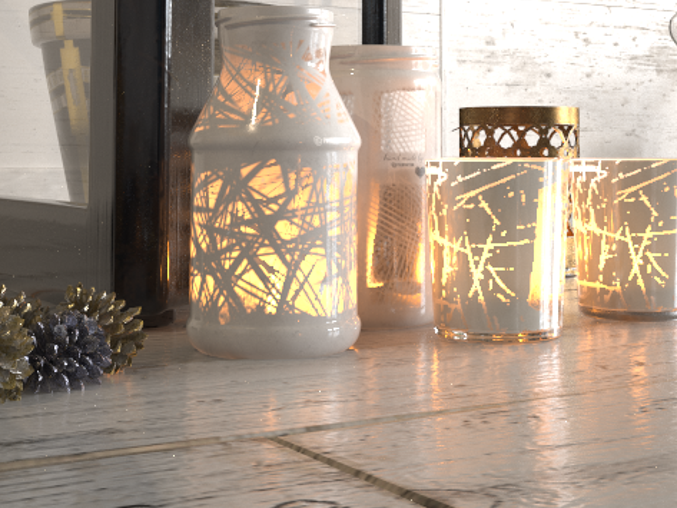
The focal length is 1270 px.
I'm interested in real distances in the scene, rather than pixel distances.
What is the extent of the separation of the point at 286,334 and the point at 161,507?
26 centimetres

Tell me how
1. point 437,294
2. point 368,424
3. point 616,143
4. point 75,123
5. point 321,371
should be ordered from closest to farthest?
point 368,424
point 321,371
point 437,294
point 75,123
point 616,143

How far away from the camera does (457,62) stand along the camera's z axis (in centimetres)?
254

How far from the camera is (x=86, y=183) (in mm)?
841

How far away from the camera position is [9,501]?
39cm

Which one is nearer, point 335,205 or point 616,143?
point 335,205

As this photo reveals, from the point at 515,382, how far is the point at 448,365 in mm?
52

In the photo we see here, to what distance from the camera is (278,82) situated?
0.64 meters

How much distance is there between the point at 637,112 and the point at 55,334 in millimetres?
2394

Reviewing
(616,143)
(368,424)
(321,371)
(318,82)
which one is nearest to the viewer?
(368,424)

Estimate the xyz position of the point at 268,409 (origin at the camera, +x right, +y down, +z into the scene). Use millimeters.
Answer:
(-28, 61, 520)

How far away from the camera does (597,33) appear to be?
272cm

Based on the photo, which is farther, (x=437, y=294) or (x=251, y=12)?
(x=437, y=294)

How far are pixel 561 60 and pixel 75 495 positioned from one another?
240cm

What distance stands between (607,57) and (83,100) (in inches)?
81.6

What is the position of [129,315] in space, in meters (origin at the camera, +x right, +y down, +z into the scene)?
(-0.10, 0.03, 0.60)

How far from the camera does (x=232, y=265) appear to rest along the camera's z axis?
64 centimetres

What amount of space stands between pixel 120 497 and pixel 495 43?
228cm

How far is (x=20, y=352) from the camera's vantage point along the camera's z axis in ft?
1.76

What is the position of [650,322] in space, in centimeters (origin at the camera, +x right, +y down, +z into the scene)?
(19, 4, 77)

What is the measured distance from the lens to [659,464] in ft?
1.40

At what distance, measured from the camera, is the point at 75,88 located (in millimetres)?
857

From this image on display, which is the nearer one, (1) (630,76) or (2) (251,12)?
(2) (251,12)
